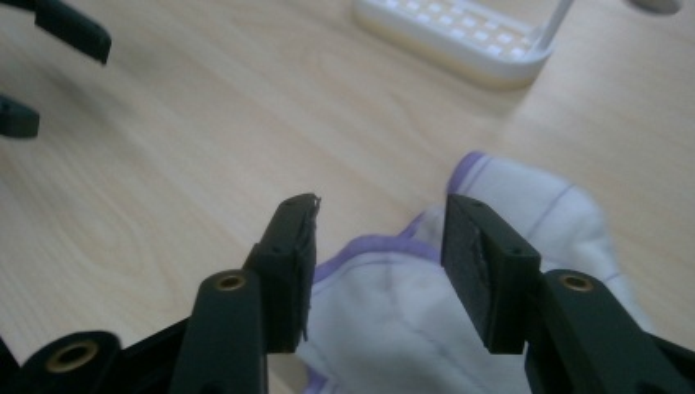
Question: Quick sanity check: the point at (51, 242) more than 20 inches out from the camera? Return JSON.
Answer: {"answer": false}

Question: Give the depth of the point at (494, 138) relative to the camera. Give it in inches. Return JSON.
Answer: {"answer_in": 9.5}

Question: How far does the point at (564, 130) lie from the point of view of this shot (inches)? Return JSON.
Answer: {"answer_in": 9.7}

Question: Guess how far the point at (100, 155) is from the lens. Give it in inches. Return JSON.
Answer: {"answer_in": 9.3}

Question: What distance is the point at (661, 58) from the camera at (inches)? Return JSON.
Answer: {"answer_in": 11.1}

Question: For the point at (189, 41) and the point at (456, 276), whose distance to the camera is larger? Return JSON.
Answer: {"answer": "point at (189, 41)"}

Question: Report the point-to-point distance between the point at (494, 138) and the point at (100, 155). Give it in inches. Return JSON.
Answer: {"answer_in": 10.4}

